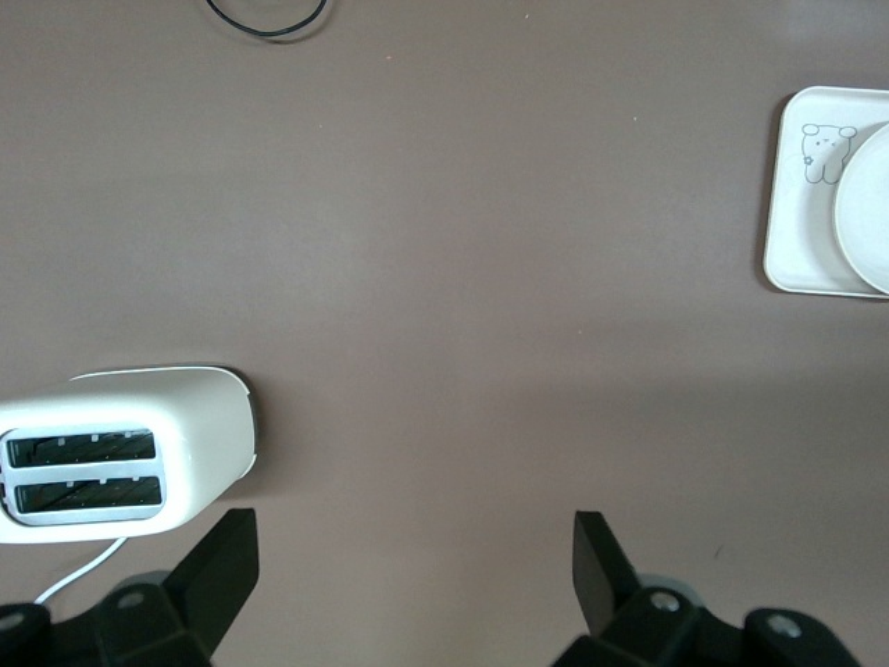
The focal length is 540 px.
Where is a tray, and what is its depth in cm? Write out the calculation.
Pixel: (825, 121)
Edges: (826, 86), (826, 293)
Span in pixels = 293 − 86 = 207 px
Real span ≈ 22.7 cm
Depth = focal length × real span ÷ span in pixels = 540 × 22.7 ÷ 207 = 59.2 cm
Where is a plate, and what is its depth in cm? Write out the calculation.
Pixel: (863, 193)
Edges: (861, 145), (861, 277)
Span in pixels = 277 − 145 = 132 px
Real span ≈ 14.3 cm
Depth = focal length × real span ÷ span in pixels = 540 × 14.3 ÷ 132 = 58.5 cm
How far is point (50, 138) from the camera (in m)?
0.587
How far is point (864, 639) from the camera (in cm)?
64.9
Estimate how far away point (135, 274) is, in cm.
60.2
